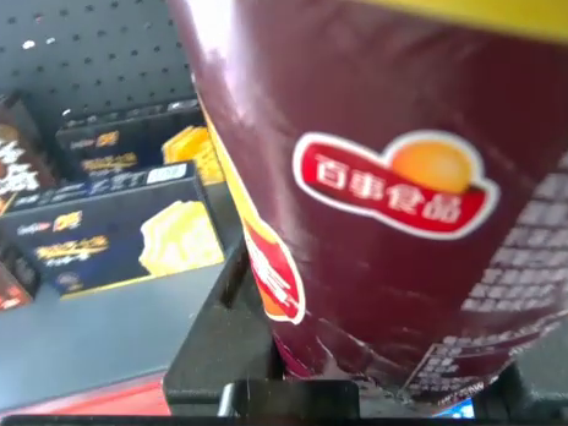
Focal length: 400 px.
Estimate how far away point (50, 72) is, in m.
0.415
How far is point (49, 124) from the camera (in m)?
0.444
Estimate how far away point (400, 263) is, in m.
0.046
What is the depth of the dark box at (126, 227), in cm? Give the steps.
Real span: about 15.8 cm
Opposite edges: (21, 249), (207, 211)
Apparent span = sqrt((207 - 21)^2 + (249 - 211)^2) = 190 px
Depth = focal length * real span / apparent span = 400 * 15.8 / 190 = 33.3 cm
